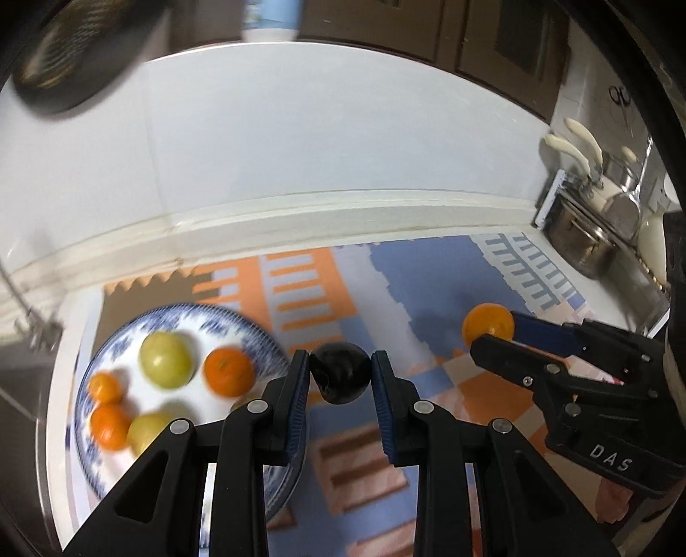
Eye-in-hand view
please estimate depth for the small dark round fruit 4.5 inches.
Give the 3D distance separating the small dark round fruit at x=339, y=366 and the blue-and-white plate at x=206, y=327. 6.3 inches.
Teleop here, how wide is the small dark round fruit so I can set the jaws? 1.1 inches.
